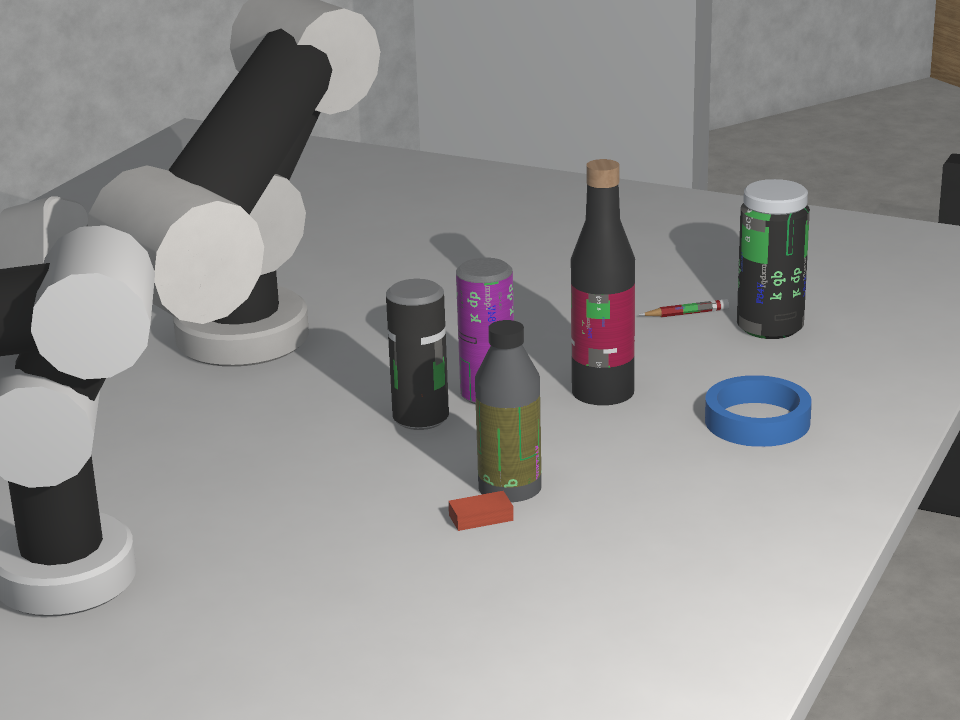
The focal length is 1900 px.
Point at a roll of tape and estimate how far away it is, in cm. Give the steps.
Position in the image: (753, 426)
Endpoints: (705, 411), (810, 411)
Size in pixels = 810 − 705 = 105 px
Actual size ≈ 9.5 cm
Depth = focal length × actual size ÷ size in pixels = 1900 × 9.5 ÷ 105 = 171.9 cm
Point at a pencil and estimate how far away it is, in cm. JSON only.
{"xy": [689, 308], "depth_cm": 197.8}
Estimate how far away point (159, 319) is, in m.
2.010
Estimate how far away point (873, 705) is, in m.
2.870
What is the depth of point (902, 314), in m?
1.968
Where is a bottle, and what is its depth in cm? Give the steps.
Position in the image: (602, 295)
Endpoints: (602, 159), (602, 405)
Size in pixels = 405 − 159 = 246 px
Actual size ≈ 23.7 cm
Depth = focal length × actual size ÷ size in pixels = 1900 × 23.7 ÷ 246 = 183.0 cm
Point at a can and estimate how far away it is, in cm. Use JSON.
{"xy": [478, 310], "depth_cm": 176.3}
